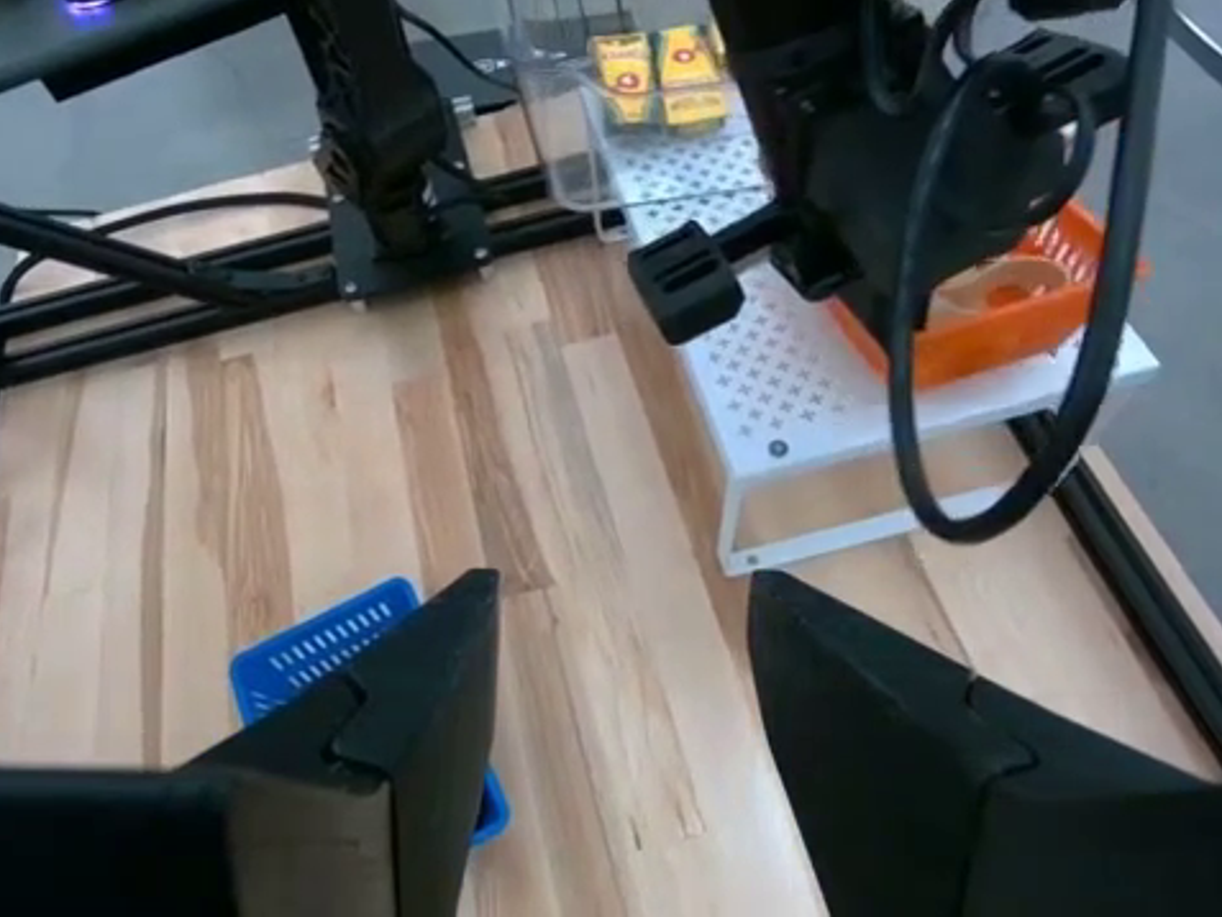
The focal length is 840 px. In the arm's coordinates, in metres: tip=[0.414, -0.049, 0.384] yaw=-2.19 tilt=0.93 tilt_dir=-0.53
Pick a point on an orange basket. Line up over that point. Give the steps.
Orange basket: pixel (1020, 326)
Where the gripper would land: (657, 896)
Offset right in the image ≈ 0.184 m
Offset up in the image ≈ 0.216 m
Image right, in the arm's axes = (cos(yaw), sin(yaw)) = (cos(-2.19), sin(-2.19)) = (-0.580, -0.814)
Image up, in the arm's axes = (-sin(yaw), cos(yaw)) = (0.814, -0.580)
Move = offset right × image right + offset up × image up = 0.184 × (-0.580, -0.814) + 0.216 × (0.814, -0.580) = (0.069, -0.275) m
New position = tip + move = (0.414, -0.049) + (0.069, -0.275) = (0.483, -0.324) m
Length of the move = √(0.069² + (-0.275)²) = 0.284 m
Lined up to begin with (within 0.02 m)? 0.284 ≥ 0.02, so no
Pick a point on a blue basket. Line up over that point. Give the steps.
Blue basket: pixel (275, 669)
Where the gripper would land: (657, 896)
Offset right in the image ≈ -0.215 m
Offset up in the image ≈ 0.118 m
Image right, in the arm's axes = (cos(yaw), sin(yaw)) = (cos(-2.19), sin(-2.19)) = (-0.580, -0.814)
Image up, in the arm's axes = (-sin(yaw), cos(yaw)) = (0.814, -0.580)
Move = offset right × image right + offset up × image up = -0.215 × (-0.580, -0.814) + 0.118 × (0.814, -0.580) = (0.221, 0.107) m
New position = tip + move = (0.414, -0.049) + (0.221, 0.107) = (0.635, 0.058) m
Length of the move = √(0.221² + 0.107²) = 0.246 m
Lined up to begin with (within 0.02 m)? 0.246 ≥ 0.02, so no
